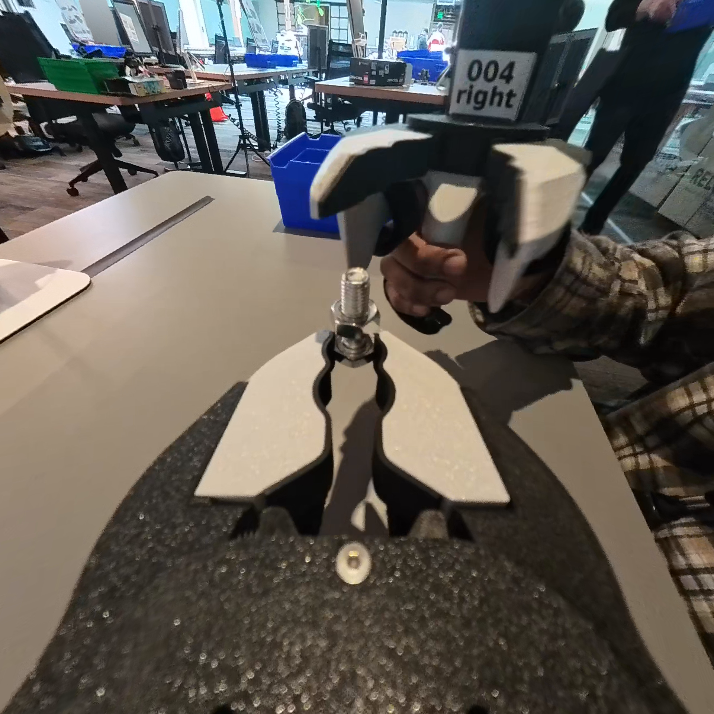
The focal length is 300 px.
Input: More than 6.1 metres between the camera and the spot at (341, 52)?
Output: no
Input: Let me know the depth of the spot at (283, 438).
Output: From where the picture was taken, the spot at (283, 438) is about 7.6 centimetres away.
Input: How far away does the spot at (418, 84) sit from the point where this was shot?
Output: In camera coordinates, the spot at (418, 84) has a depth of 160.9 centimetres.
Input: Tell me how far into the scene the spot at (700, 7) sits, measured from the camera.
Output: The camera is separated from the spot at (700, 7) by 119.2 centimetres.
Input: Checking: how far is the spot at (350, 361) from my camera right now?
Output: The distance from the camera to the spot at (350, 361) is 12.3 centimetres.
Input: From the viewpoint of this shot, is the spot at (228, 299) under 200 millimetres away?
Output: no
